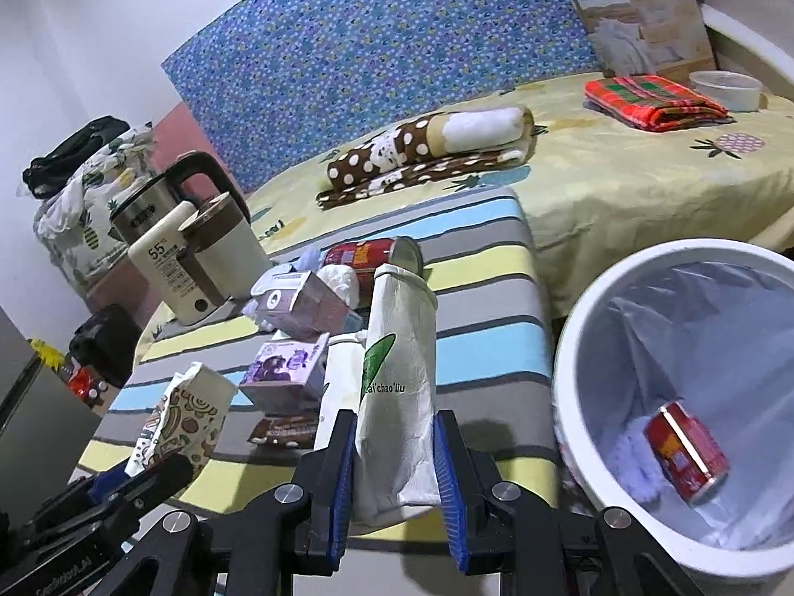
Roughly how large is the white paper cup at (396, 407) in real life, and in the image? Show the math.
Physical size ≈ 8.4 cm
Edges: (396, 266), (396, 523)
Size in pixels = 523 - 266 = 257 px
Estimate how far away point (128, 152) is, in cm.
95.2
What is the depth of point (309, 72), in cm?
117.2
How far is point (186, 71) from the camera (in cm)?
115.1
